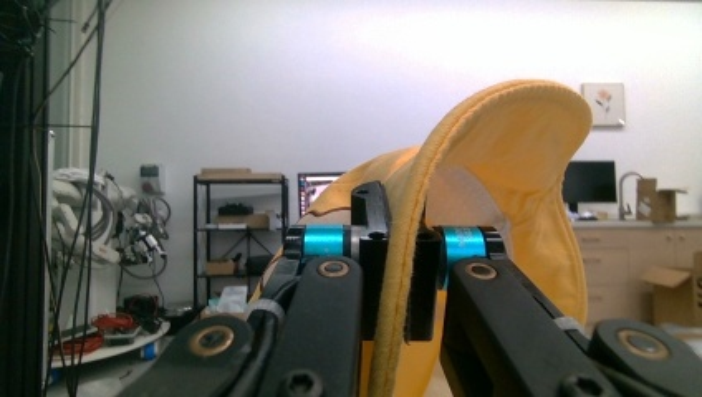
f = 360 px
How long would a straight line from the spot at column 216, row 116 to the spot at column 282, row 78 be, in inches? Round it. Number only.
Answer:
27
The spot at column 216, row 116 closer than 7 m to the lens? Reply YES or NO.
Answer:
YES
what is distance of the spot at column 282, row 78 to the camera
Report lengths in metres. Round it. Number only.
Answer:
3.21
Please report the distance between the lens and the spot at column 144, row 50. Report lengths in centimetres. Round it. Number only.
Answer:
314
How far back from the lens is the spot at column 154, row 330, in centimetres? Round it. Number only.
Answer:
246
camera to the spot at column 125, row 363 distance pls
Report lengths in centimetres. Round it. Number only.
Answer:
224
